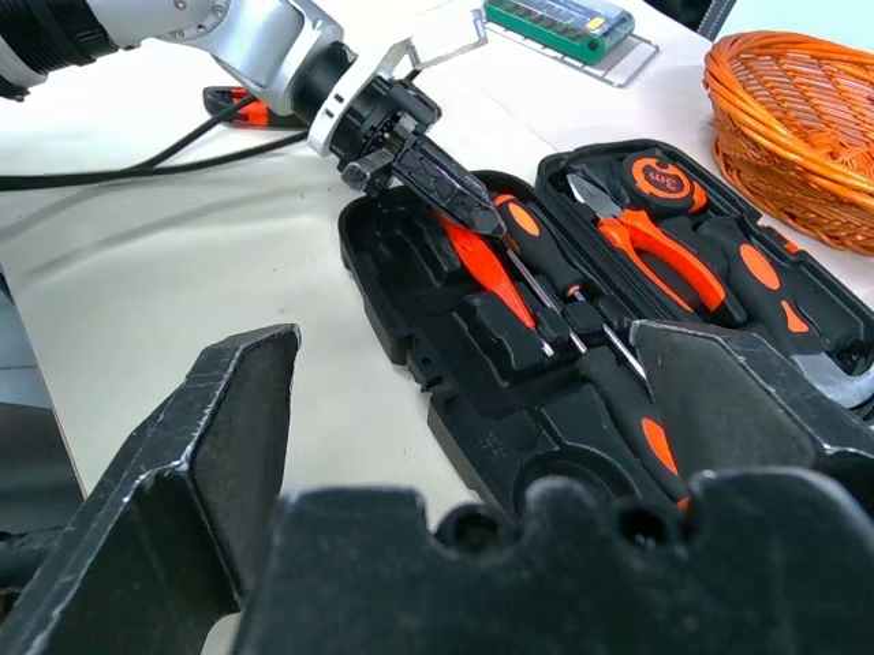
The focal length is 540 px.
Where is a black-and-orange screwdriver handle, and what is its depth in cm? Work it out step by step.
Location: (754, 279)
Endpoints: (713, 218), (804, 354)
Size in the image = √((804 - 713)² + (354 - 218)²) = 164 px
True size ≈ 10.3 cm
Distance = focal length · true size / size in the image = 540 · 10.3 / 164 = 33.9 cm
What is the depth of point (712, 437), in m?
0.08
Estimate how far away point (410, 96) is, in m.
0.27
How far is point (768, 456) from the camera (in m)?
0.07
